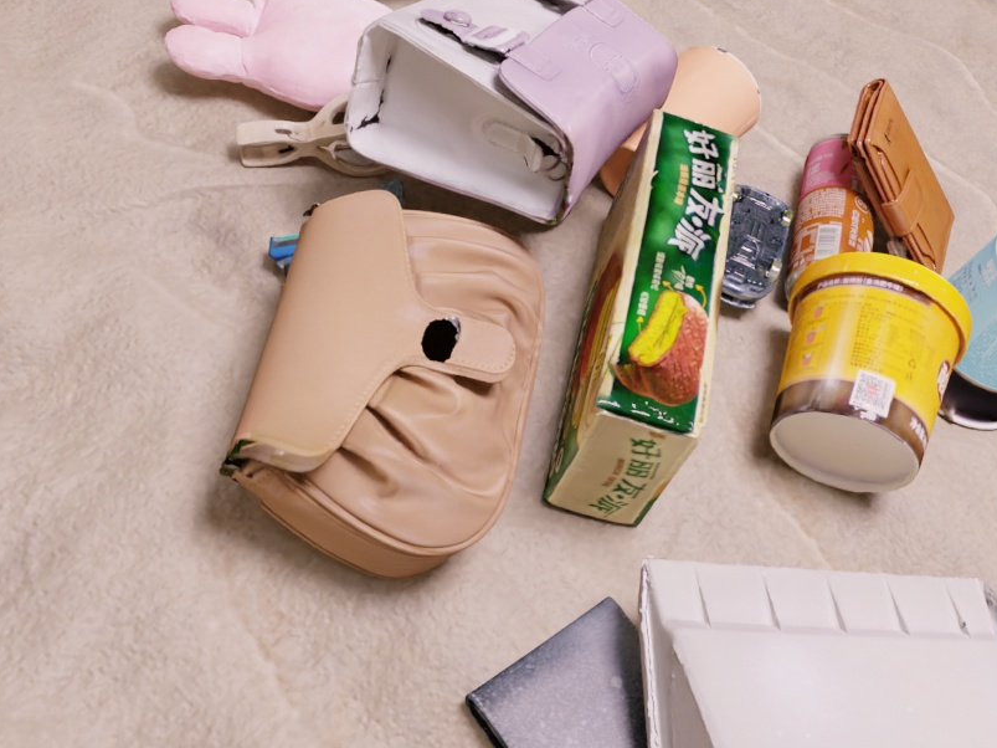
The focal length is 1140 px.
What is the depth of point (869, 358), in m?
0.66
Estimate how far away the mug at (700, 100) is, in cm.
83.3
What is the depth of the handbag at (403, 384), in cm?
61.5
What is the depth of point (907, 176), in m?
0.83
